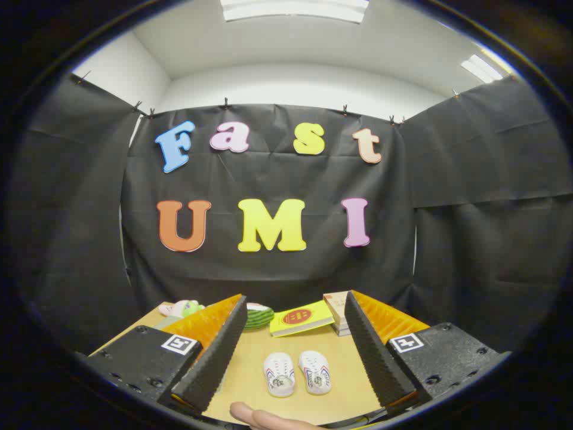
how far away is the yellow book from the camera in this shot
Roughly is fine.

Approx. 0.71 meters

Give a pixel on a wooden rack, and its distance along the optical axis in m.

Not in this picture

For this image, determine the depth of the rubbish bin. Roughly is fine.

Rubbish bin not found

